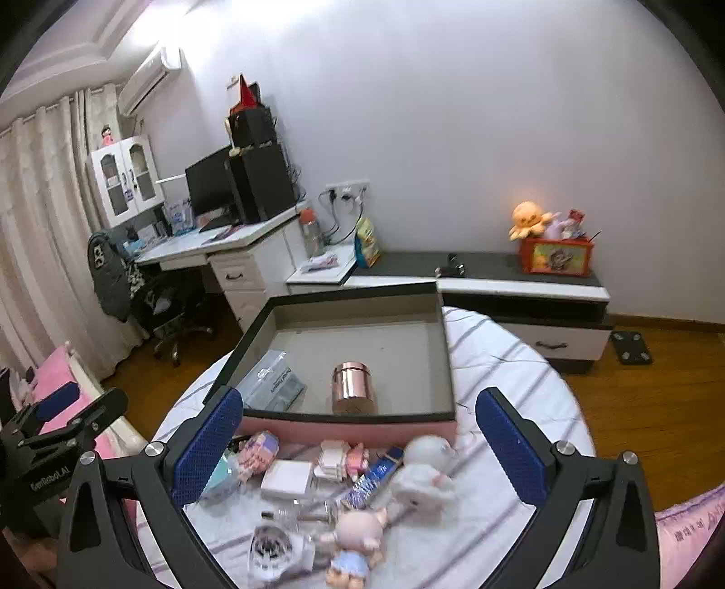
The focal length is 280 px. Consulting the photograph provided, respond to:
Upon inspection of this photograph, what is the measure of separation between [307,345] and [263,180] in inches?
42.75

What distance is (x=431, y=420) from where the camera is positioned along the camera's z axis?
0.228 m

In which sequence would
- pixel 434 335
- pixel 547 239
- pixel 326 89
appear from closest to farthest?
1. pixel 434 335
2. pixel 547 239
3. pixel 326 89

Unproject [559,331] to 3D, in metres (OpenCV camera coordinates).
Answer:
(0.835, 0.086, 0.931)

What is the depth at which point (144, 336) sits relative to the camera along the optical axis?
6.636ft

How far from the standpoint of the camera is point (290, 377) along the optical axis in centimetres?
33.3

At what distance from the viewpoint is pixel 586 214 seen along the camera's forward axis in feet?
3.072

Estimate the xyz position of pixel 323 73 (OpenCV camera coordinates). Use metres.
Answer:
(-0.167, -1.171, 1.001)

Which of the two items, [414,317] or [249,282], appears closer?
[414,317]

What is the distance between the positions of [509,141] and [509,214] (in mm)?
355

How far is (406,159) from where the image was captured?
1.160m

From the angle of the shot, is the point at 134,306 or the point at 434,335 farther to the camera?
the point at 134,306

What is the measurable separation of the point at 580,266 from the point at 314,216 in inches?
52.22

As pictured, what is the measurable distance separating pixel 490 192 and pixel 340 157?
753 mm

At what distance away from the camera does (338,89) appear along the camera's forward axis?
1.038 meters

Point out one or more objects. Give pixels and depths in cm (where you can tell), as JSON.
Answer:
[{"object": "pig doll", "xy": [356, 542], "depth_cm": 16.3}, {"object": "upright rose-gold tin", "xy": [351, 385], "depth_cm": 28.5}, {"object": "low dark cabinet", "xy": [499, 277], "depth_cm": 105.5}, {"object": "white block", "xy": [288, 478], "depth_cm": 23.1}, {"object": "clear plastic flosser case", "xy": [274, 383]}, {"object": "white figurine", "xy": [424, 471], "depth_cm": 19.3}]

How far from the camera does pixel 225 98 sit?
1.212m

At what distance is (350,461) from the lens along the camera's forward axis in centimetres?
24.0
